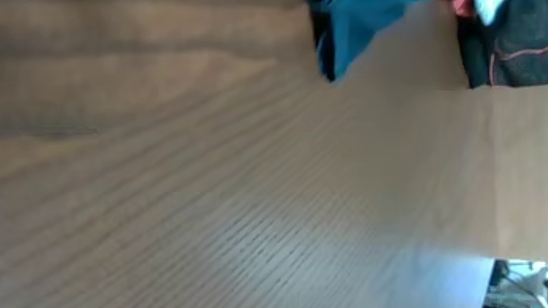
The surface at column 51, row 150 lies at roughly 131 mm from the camera.
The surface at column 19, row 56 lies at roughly 124 mm from the camera.
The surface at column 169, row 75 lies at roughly 167 mm from the camera.
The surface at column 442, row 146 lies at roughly 493 mm from the camera.
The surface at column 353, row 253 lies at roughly 299 mm from the camera.
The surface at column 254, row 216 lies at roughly 209 mm from the camera.
